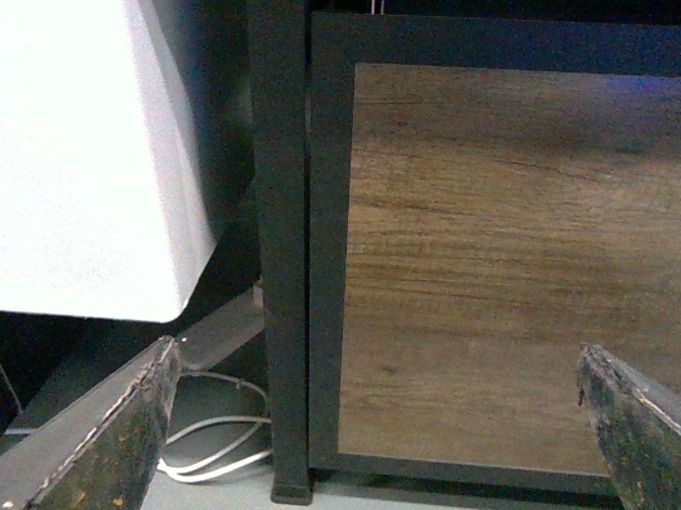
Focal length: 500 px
Query: The surface at column 587, row 70 is it farther from camera than the surface at column 462, row 331?
Result: nope
Query: The surface at column 311, row 298 is it farther from camera than the surface at column 597, row 378?
Result: yep
Query: The surface at column 503, row 433 is it farther from camera than the surface at column 314, row 293?
Result: yep
Query: Estimate the real-world distance between the surface at column 467, row 355 and the surface at column 462, row 331. Measure in inches. Use a full sentence.
Result: The distance from the surface at column 467, row 355 to the surface at column 462, row 331 is 1.2 inches.
Query: Give me the range from the camera to the surface at column 467, row 355. Measure in inches. Use a full sentence.
Result: The surface at column 467, row 355 is at a depth of 17.4 inches.
